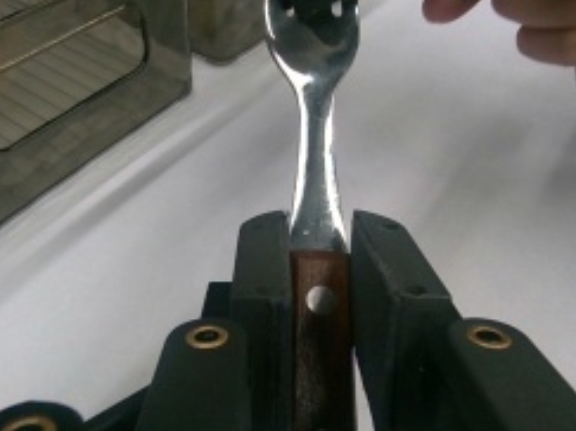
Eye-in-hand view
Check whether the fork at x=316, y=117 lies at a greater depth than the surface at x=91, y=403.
nope

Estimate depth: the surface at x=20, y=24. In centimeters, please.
~17.0 centimeters

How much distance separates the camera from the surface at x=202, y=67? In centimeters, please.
~29.2 centimeters

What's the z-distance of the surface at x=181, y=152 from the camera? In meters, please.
~0.244 meters

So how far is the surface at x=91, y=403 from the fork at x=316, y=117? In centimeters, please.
~12.0 centimeters

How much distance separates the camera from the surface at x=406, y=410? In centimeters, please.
~7.8 centimeters

